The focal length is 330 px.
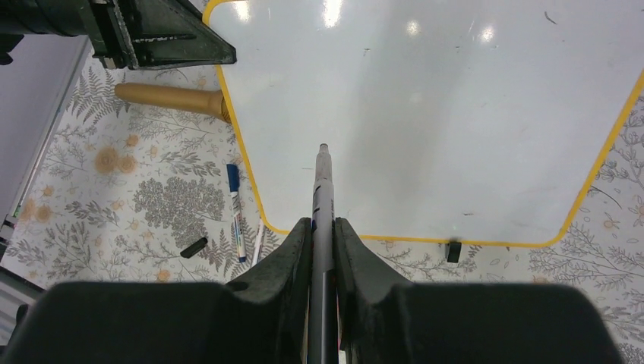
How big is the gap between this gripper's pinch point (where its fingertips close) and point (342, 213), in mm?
241

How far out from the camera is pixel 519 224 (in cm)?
35.6

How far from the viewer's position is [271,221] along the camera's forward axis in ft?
1.371

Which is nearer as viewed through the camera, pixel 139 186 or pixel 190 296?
pixel 190 296

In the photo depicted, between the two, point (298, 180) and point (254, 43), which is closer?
point (254, 43)

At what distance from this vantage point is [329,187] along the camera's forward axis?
15.5cm

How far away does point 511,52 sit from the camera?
0.248 meters

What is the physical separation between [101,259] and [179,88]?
293mm

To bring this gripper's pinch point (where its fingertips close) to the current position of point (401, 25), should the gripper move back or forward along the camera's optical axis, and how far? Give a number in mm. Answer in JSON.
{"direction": "forward", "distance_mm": 101}

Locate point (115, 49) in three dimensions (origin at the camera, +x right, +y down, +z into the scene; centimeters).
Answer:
(-16.9, -10.9, 26.0)

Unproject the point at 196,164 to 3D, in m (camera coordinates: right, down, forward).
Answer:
(-0.195, -0.033, 0.495)

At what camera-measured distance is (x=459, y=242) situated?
39.3 cm

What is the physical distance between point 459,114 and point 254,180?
0.743 ft

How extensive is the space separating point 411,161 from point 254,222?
0.243 metres

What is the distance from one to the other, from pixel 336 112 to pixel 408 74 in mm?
73

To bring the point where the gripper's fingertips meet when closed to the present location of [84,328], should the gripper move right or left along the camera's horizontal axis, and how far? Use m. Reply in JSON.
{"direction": "left", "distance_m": 0.022}

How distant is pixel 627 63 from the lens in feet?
0.780

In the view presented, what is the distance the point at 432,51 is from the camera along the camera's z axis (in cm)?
25.9

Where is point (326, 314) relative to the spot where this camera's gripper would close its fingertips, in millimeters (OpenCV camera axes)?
(1, 21, -51)

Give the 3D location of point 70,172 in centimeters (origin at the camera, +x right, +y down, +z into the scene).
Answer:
(-42.2, -2.2, 53.8)

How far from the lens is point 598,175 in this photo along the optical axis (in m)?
0.391

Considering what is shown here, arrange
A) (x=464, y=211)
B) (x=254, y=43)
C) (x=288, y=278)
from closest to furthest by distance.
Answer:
(x=288, y=278)
(x=254, y=43)
(x=464, y=211)

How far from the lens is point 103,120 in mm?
538

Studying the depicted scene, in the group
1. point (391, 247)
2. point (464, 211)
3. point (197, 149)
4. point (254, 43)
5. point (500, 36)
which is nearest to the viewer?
point (500, 36)

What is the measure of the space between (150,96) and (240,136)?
24.8 cm

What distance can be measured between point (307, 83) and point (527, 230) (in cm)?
28.4

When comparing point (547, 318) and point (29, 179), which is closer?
point (547, 318)
